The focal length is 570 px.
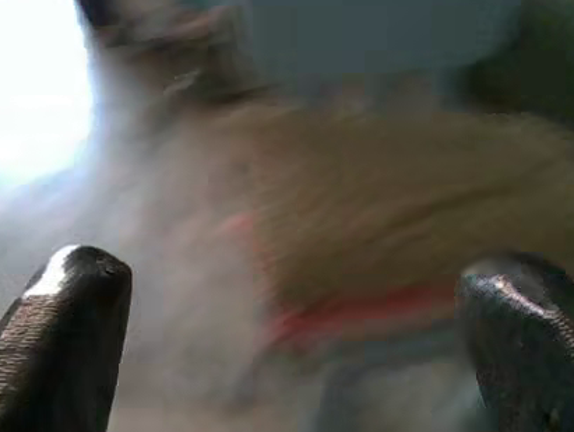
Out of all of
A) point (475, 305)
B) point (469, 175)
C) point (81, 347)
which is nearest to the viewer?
point (81, 347)

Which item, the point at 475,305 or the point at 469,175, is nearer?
the point at 475,305

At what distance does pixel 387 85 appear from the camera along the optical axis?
79.3cm

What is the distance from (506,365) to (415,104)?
784 mm

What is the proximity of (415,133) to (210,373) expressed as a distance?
0.487 meters

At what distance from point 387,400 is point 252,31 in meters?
0.574

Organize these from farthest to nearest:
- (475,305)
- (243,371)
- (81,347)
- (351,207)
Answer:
(243,371), (351,207), (475,305), (81,347)

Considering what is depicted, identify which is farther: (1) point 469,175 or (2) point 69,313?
(1) point 469,175

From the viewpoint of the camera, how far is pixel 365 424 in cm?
85.1

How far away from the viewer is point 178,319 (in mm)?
991

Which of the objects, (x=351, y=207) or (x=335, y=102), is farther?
(x=335, y=102)

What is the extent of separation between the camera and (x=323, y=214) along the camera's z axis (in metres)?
0.589

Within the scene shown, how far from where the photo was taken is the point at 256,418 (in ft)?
2.800

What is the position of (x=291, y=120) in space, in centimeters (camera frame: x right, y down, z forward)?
(0.6, -11.9, 73.8)

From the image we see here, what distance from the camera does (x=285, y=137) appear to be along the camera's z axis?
0.709 metres

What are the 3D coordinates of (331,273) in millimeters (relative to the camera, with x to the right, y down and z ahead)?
(43, 56, 548)

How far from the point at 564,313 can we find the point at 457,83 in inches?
31.63

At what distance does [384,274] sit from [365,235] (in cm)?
4.3

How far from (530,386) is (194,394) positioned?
2.832 ft

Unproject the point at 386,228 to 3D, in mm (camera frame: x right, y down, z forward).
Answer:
(101, 14, 586)

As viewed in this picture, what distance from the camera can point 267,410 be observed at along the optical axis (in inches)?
33.99

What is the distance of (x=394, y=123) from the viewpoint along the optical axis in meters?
0.781

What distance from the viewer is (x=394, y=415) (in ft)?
2.824
